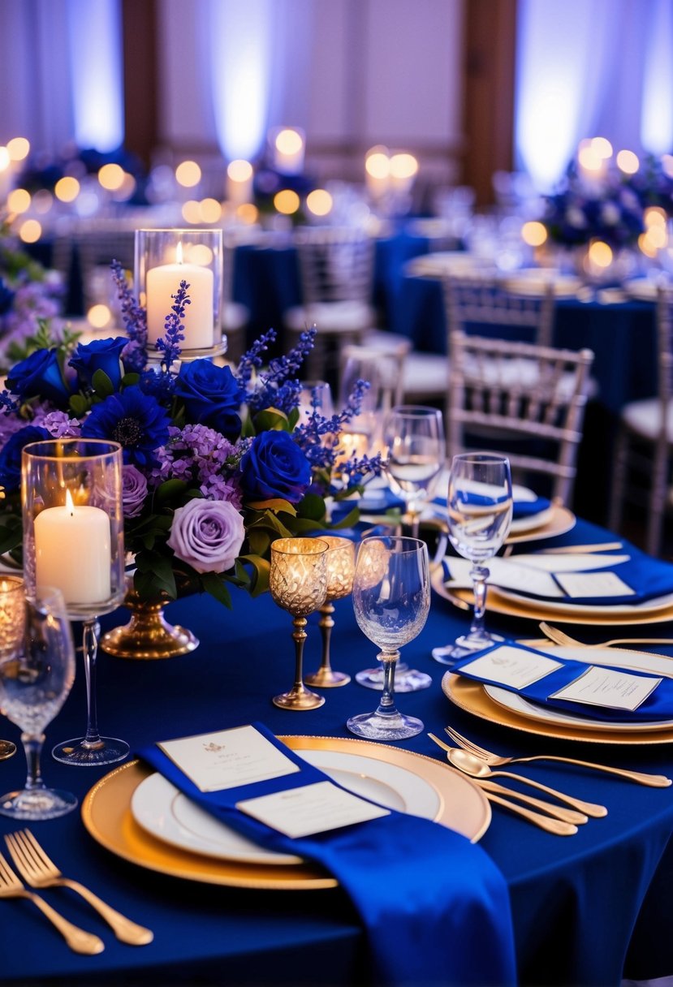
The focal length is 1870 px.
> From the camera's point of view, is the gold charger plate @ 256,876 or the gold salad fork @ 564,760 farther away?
The gold salad fork.
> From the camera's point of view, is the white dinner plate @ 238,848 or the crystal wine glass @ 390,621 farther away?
The crystal wine glass.
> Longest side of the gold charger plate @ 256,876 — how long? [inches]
12.0in.
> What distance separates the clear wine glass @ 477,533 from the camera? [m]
1.853m.
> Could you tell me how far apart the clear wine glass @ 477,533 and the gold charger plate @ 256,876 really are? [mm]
566mm.
